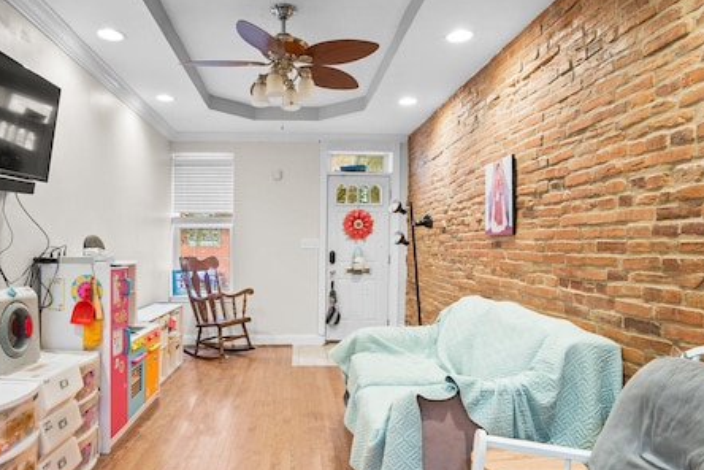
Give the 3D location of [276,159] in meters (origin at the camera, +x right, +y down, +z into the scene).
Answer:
(-0.94, -0.91, 5.36)

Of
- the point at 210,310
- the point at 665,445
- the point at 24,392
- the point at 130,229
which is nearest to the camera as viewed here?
the point at 665,445

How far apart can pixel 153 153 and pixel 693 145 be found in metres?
4.31

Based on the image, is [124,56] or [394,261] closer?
[124,56]

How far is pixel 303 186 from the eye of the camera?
5409mm

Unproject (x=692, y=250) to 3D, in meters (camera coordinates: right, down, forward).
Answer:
(1.14, 0.05, 1.70)

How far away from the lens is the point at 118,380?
2629 mm

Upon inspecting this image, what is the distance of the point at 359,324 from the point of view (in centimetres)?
558

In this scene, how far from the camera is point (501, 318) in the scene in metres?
2.66

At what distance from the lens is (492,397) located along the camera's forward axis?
1965 mm

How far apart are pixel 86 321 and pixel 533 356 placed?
2396 mm

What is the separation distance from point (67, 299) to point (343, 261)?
3.50 metres

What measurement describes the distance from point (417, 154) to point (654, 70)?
3348 mm

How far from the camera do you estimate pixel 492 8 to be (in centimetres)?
262

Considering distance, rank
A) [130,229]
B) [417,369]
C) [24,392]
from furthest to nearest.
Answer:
1. [130,229]
2. [417,369]
3. [24,392]

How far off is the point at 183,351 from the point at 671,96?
177 inches

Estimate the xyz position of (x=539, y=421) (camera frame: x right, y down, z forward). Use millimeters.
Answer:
(777, 791, 2001)

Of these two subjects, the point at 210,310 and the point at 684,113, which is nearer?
the point at 684,113

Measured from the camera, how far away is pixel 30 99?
2.03m

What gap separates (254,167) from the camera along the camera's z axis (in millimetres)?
5309

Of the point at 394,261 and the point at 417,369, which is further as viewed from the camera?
the point at 394,261

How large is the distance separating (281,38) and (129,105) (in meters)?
2.08

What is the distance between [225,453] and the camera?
2619 millimetres
